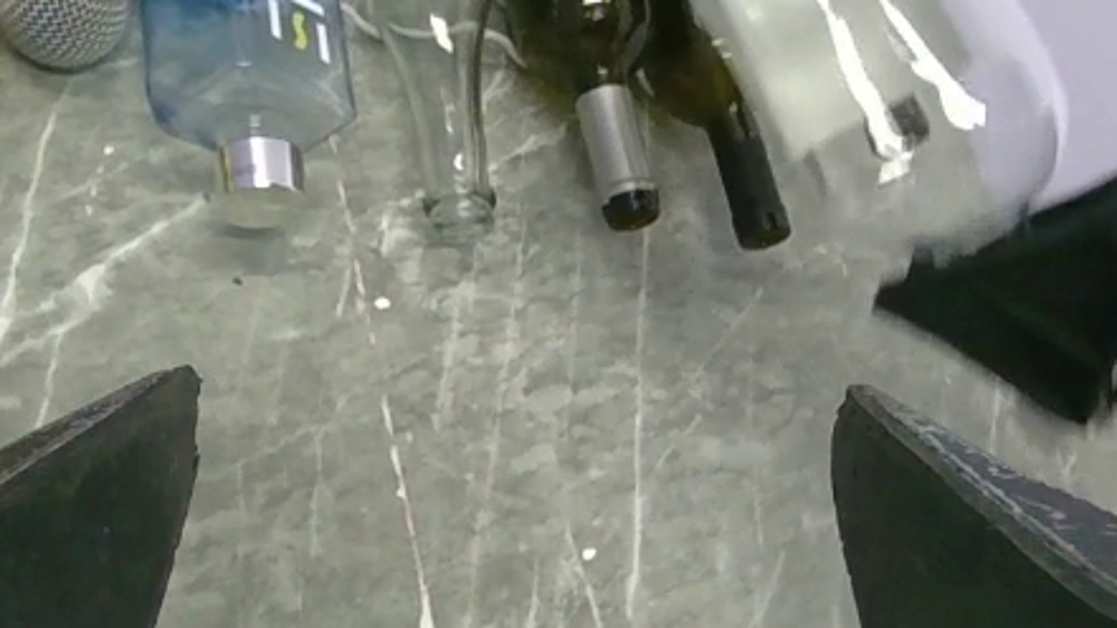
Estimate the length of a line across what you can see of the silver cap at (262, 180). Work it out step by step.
Real size: about 3.6 cm
Opposite edges: (262, 138), (262, 229)
Apparent size = 229 - 138 = 91 px
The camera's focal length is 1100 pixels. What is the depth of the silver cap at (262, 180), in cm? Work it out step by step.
Depth = focal length * real size / apparent size = 1100 * 3.6 / 91 = 43.5 cm
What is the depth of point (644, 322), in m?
0.567
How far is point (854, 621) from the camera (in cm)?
55.6
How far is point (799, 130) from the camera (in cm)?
36.5
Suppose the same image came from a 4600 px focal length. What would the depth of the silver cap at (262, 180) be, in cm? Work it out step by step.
Depth = focal length * real size / apparent size = 4600 * 3.6 / 91 = 182.0 cm
